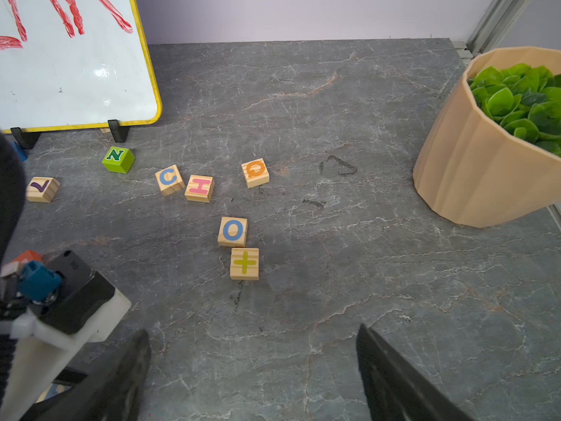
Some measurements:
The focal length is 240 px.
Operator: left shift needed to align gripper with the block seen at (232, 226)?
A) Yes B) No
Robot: A
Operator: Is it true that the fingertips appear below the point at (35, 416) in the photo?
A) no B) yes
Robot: A
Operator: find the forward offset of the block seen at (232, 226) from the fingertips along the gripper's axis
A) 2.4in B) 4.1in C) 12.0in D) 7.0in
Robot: D
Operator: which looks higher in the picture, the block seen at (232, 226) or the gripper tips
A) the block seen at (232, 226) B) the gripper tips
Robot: A
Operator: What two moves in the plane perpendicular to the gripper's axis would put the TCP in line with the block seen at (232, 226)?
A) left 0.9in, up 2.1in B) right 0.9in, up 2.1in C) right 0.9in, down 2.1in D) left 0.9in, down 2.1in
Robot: D
